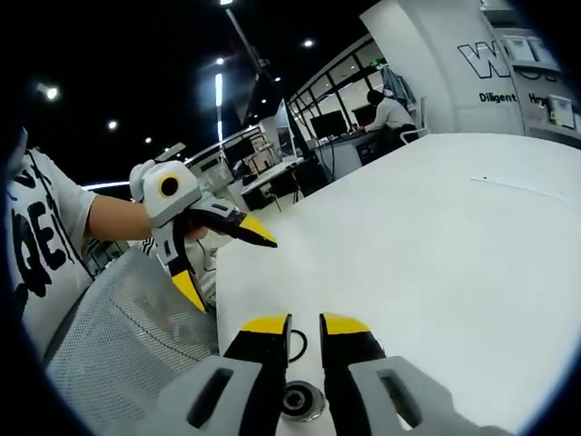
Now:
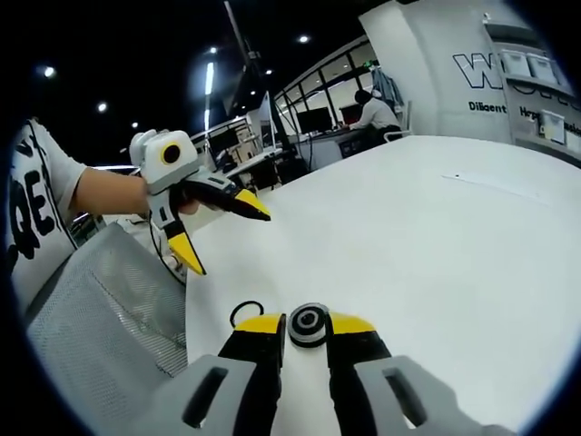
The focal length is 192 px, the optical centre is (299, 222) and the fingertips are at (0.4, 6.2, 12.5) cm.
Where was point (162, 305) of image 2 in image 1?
[189, 329]
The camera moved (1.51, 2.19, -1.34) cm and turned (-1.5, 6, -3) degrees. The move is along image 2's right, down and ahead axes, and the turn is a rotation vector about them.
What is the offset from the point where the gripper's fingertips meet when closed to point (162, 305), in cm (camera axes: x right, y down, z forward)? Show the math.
Same point in image 1: (189, 329)
Lens distortion: too large to triangulate
Depth by eye ~ 22.7 cm
Right of the camera ~ -21.8 cm
Down from the camera ~ 13.3 cm
From the fingertips = (right, down, depth) - fingertips = (-21.8, 13.3, 22.7) - (0.4, 6.2, 12.5) = (-22.2, 7.1, 10.2) cm
Between the fingers? no
